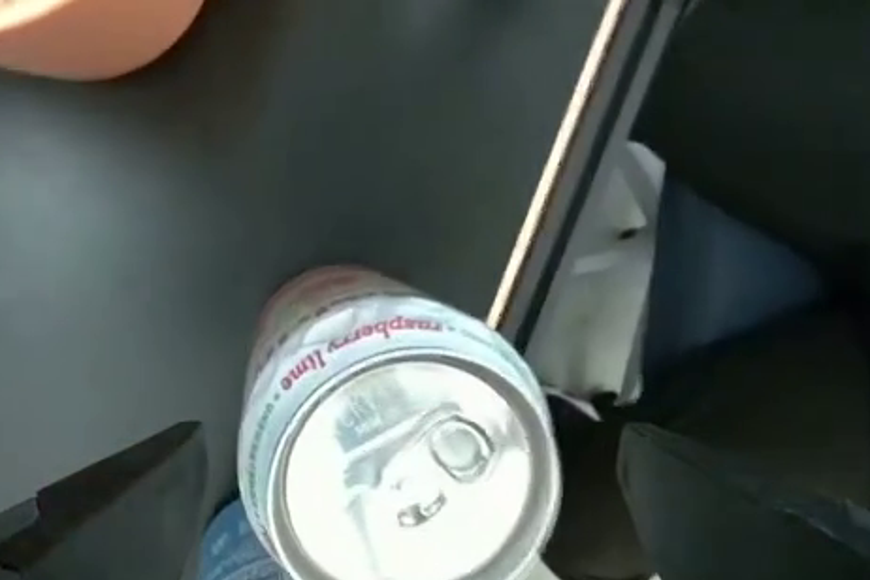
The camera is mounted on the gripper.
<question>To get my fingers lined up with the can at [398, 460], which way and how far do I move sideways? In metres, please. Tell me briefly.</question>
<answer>About 0.003 meters to the left, I think.</answer>
